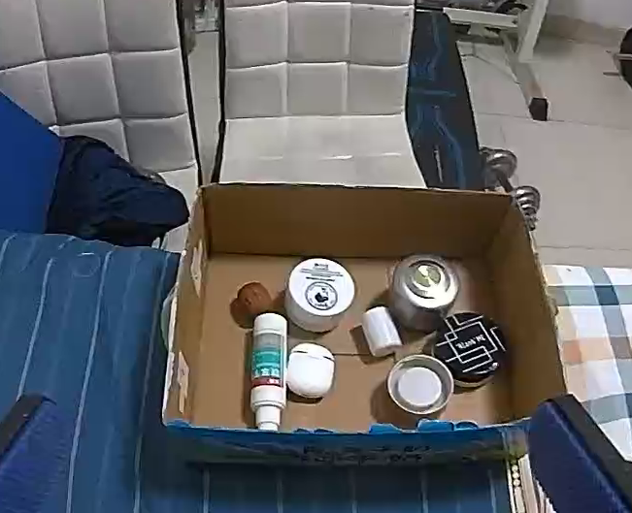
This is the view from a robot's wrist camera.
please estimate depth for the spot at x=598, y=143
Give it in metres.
2.081 m
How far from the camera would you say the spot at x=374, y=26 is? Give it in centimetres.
120.0 cm
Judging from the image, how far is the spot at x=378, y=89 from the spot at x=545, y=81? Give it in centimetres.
132.2 cm
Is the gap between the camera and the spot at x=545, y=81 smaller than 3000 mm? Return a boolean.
true
